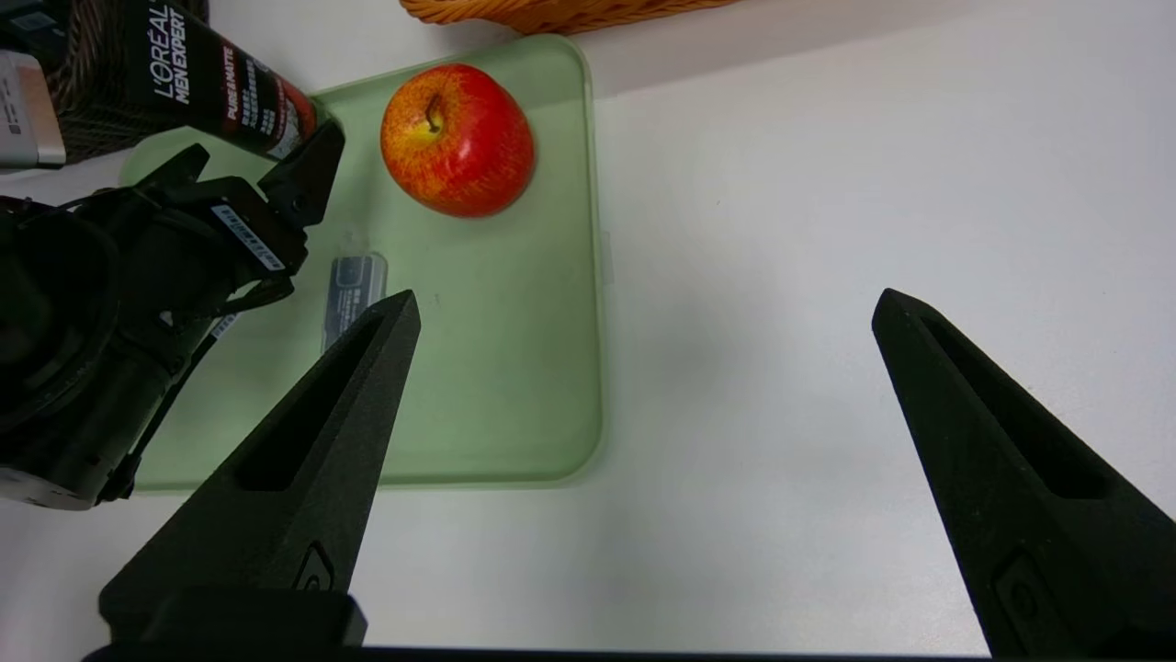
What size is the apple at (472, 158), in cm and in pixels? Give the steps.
Actual span ≈ 8.3 cm
Edges: (401, 86), (514, 200)
Span in pixels = √((514 - 401)² + (200 - 86)²) = 161 px
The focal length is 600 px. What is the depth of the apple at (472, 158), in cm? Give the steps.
Distance from the camera = focal length · actual span / span in pixels = 600 · 8.3 / 161 = 30.9 cm
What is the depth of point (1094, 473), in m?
0.075
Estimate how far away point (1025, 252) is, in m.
0.279
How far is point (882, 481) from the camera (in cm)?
28.2
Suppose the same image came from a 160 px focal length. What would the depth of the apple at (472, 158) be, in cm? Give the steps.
Distance from the camera = focal length · actual span / span in pixels = 160 · 8.3 / 161 = 8.2 cm
